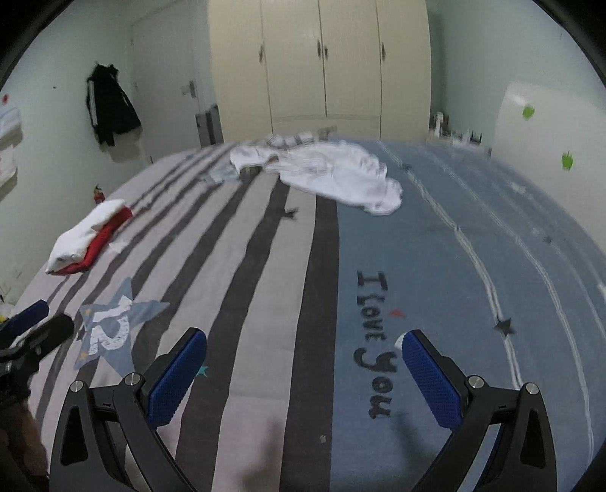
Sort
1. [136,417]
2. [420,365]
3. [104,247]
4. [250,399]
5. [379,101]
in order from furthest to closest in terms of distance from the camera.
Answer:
1. [379,101]
2. [104,247]
3. [250,399]
4. [420,365]
5. [136,417]

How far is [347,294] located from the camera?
0.269m

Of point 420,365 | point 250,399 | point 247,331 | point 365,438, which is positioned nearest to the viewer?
point 420,365

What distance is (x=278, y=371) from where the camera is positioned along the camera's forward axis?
0.203m

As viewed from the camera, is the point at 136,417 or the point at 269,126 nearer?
the point at 136,417

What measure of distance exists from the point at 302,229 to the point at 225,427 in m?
0.297

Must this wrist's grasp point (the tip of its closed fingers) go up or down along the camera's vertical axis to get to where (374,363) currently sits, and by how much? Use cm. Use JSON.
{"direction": "down", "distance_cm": 6.0}

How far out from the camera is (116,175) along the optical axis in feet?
5.505

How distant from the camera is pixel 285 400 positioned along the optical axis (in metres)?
0.182

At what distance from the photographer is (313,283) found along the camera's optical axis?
0.286m

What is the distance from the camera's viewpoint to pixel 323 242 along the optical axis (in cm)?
34.5

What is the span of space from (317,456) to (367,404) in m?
0.064

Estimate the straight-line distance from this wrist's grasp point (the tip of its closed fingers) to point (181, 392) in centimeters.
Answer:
7.6

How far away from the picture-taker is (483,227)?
37.1 centimetres

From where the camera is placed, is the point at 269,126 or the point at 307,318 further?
the point at 269,126

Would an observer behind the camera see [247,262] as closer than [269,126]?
Yes

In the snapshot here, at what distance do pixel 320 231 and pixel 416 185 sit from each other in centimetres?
32.2

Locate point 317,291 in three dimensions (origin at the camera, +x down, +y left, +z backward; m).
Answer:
(0.035, -0.016, -0.275)

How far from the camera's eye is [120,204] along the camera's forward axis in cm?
47.1

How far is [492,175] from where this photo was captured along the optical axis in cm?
62.2

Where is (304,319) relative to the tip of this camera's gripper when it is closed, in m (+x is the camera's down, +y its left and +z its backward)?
(0.025, 0.001, -0.117)

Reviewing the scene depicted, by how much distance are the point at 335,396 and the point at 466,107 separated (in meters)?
2.142

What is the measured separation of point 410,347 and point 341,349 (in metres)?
0.122

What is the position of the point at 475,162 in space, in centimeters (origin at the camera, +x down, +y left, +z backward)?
(-41.1, -70.6, -70.8)

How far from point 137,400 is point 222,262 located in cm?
28.2

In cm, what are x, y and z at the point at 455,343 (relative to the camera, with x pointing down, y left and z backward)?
(8.8, -16.5, -20.7)

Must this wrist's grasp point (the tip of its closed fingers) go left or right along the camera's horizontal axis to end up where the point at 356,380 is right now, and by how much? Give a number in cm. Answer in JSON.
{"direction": "right", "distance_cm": 4.7}
